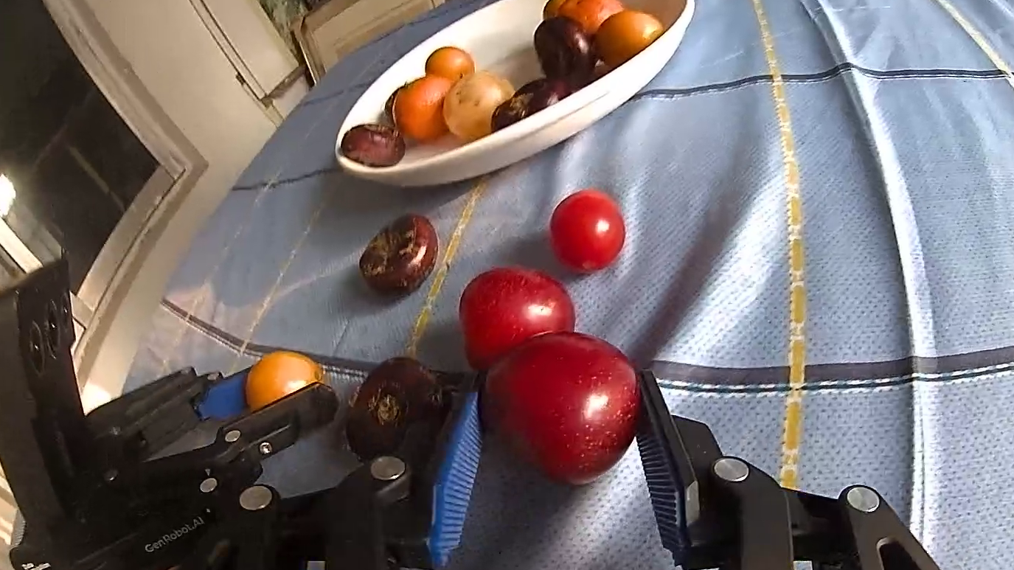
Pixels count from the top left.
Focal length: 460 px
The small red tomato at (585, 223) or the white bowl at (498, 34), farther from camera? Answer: white bowl
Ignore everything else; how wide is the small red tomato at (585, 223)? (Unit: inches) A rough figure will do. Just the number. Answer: 1
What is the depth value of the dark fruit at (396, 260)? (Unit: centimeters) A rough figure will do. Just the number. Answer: 19
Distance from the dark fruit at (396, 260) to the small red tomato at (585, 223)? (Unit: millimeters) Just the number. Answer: 89
